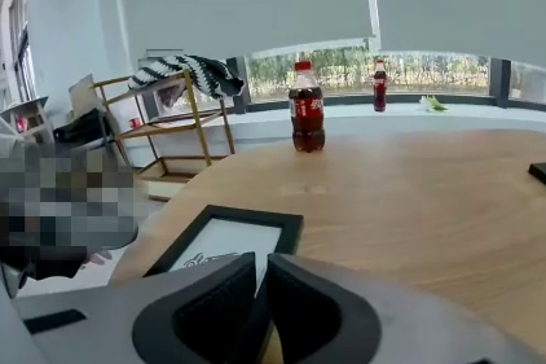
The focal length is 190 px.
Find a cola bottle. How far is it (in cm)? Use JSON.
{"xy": [305, 92], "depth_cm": 31.3}
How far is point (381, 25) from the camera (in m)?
0.79
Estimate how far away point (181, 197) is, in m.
0.28
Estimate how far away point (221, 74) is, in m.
0.92
